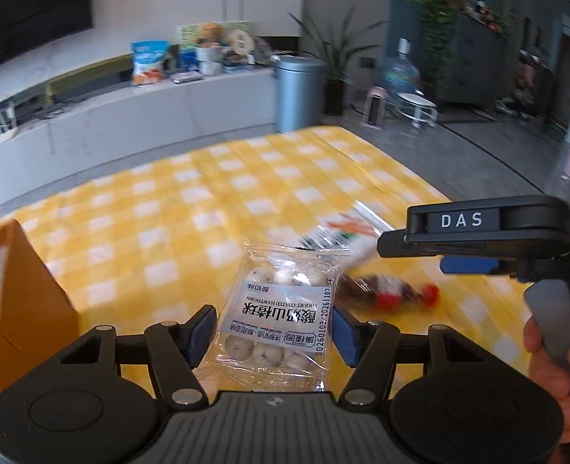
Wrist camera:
**hey which is further back, the spot at pixel (315, 197) or the orange cardboard box at (32, 293)**
the spot at pixel (315, 197)

**What's the depth of the spot at pixel (429, 124) in this frame? Round it.**
around 68 inches

**what is distance of the spot at pixel (428, 52) to the camera
Round it.**
around 73 inches

**How far is the spot at pixel (486, 392) from me, looking through this camera? Round it.**
around 2 inches

**Say the depth of the spot at pixel (278, 19). Round it.**
around 55 inches

**Find the depth of the spot at pixel (374, 80). Round it.**
around 78 inches

